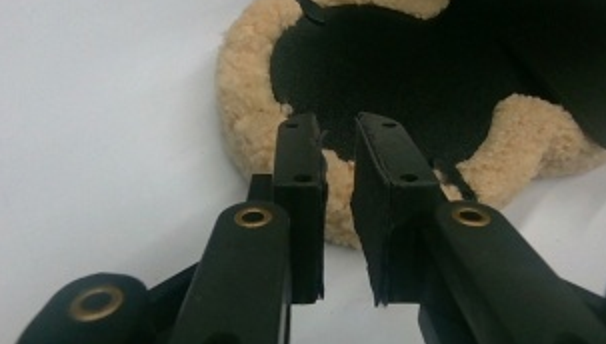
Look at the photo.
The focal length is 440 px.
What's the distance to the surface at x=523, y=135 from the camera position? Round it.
7 inches.

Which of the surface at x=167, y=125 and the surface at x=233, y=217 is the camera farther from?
The surface at x=167, y=125.

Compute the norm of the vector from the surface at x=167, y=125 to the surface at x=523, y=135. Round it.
6 inches.

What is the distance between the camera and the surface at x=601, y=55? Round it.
8 inches.

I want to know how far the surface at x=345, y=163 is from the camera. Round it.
6 inches.

